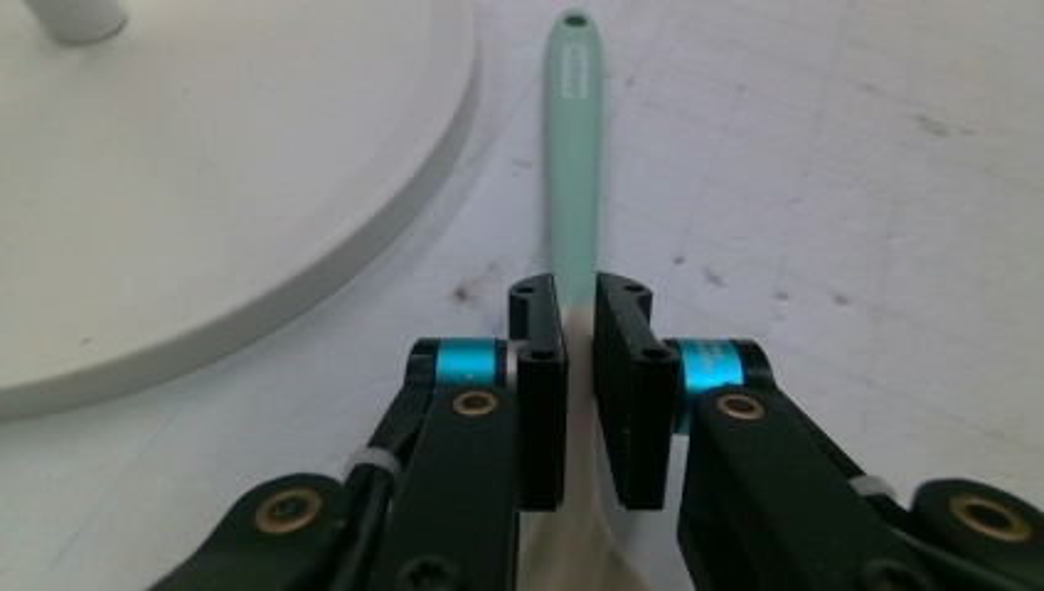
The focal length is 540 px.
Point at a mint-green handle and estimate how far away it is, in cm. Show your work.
Pixel: (574, 48)
Endpoints: (547, 158), (599, 158)
Span in pixels = 599 - 547 = 52 px
Actual span ≈ 1.4 cm
Depth = focal length · actual span / span in pixels = 540 · 1.4 / 52 = 14.5 cm
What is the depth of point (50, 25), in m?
0.136
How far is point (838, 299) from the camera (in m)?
0.126
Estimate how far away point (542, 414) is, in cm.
7.4
